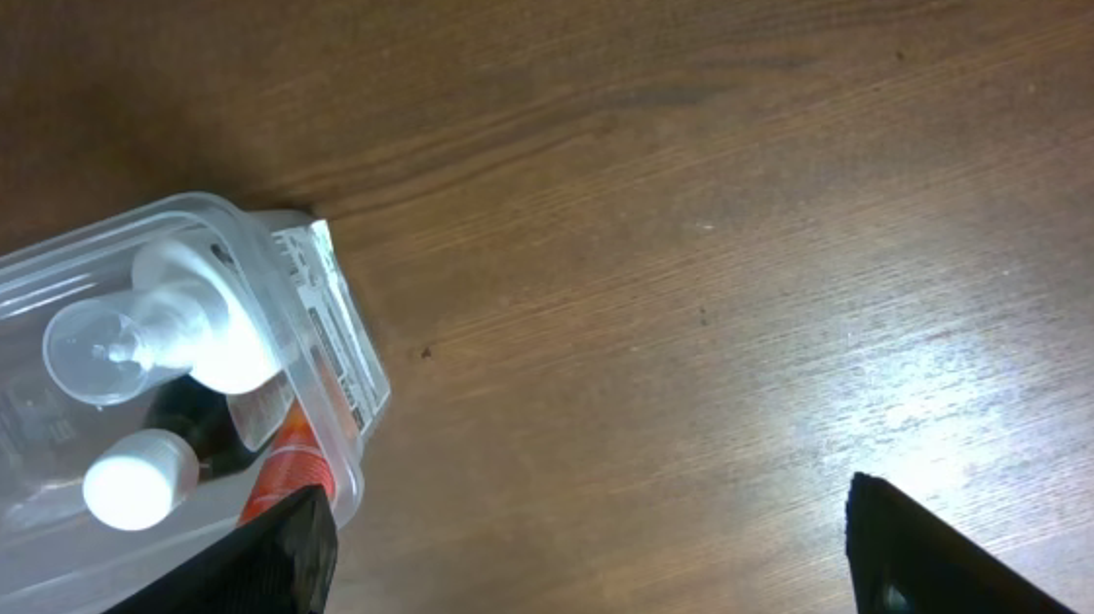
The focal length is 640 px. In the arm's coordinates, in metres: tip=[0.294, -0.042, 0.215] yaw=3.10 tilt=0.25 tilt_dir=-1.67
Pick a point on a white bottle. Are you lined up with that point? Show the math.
White bottle: at (145, 336)
Spot straight below the gripper: (561, 277)
Gap right in the picture: about -0.120 m
Gap up in the picture: about 0.005 m, after correcting for the viewing angle (in raw pixels, the point is below the landing spot)
Picture right, in the arm's axes = (cos(yaw), sin(yaw)) = (cos(3.10), sin(3.10)) = (-0.999, 0.042)
Picture up, in the arm's axes = (-sin(yaw), cos(yaw)) = (-0.042, -0.999)
Move = gap right * picture right + gap up * picture up = -0.120 * (-0.999, 0.042) + 0.005 * (-0.042, -0.999) = (0.120, -0.010) m
Goal = tip + move = (0.294, -0.042) + (0.120, -0.010) = (0.414, -0.052) m
Length of the move = sqrt(0.120^2 + (-0.010)^2) = 0.120 m
Lined up (within 0.02 m)? 0.120 >= 0.02, so no
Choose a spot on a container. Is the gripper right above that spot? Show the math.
Container: at (45, 566)
Spot straight below the gripper: (561, 277)
Gap right in the picture: about -0.285 m
Gap up in the picture: about -0.162 m
Picture right, in the arm's axes = (cos(yaw), sin(yaw)) = (cos(3.10), sin(3.10)) = (-0.999, 0.042)
Picture up, in the arm's axes = (-sin(yaw), cos(yaw)) = (-0.042, -0.999)
Move = gap right * picture right + gap up * picture up = -0.285 * (-0.999, 0.042) + (-0.162) * (-0.042, -0.999) = (0.292, 0.150) m
Goal = tip + move = (0.294, -0.042) + (0.292, 0.150) = (0.586, 0.108) m
Length of the move = sqrt(0.292^2 + 0.150^2) = 0.328 m
Lined up (within 0.02 m)? 0.328 >= 0.02, so no
